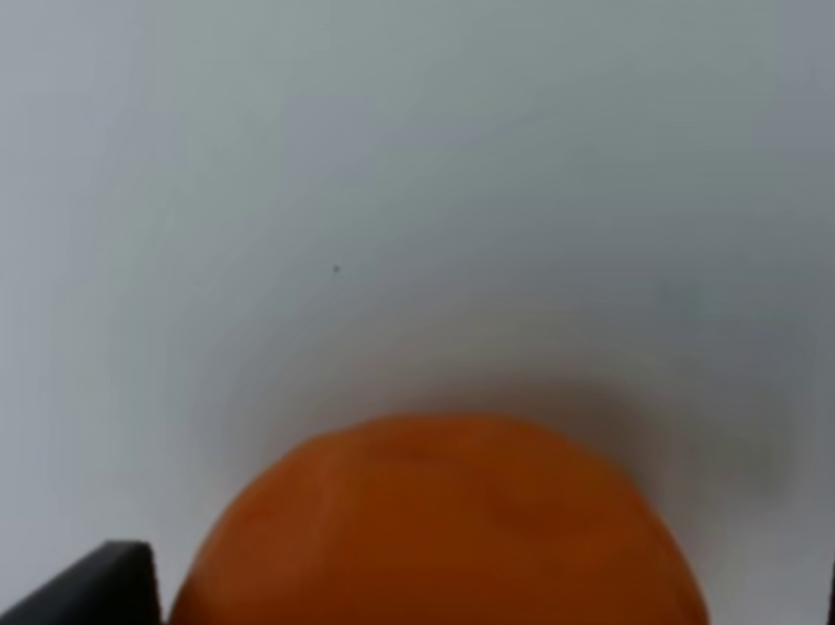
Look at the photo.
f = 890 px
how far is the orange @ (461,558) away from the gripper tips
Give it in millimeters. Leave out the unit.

20

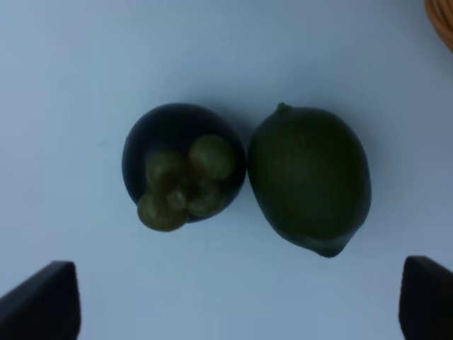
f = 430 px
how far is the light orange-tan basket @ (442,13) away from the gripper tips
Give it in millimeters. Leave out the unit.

137

